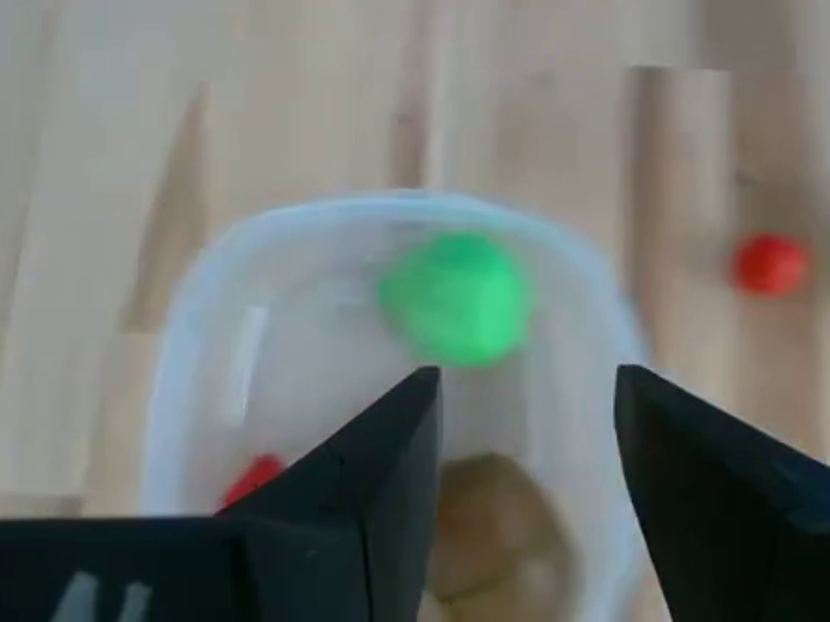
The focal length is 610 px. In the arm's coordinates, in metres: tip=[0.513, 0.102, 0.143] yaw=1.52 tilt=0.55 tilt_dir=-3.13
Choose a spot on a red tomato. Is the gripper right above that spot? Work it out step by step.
Red tomato: pixel (772, 258)
Where the gripper would land: (516, 397)
Error right in the image: about 0.103 m
Error up in the image: about 0.055 m
Image right, in the arm's axes = (cos(yaw), sin(yaw)) = (cos(1.52), sin(1.52)) = (0.051, 0.999)
Image up, in the arm's axes = (-sin(yaw), cos(yaw)) = (-0.999, 0.051)
Move = error right * image right + error up * image up = 0.103 * (0.051, 0.999) + 0.055 * (-0.999, 0.051) = (-0.050, 0.106) m
Target = tip + move = (0.513, 0.102) + (-0.050, 0.106) = (0.463, 0.208) m
Distance to move = sqrt((-0.050)^2 + 0.106^2) = 0.117 m
Lined up (within 0.02 m)? 0.117 >= 0.02, so no
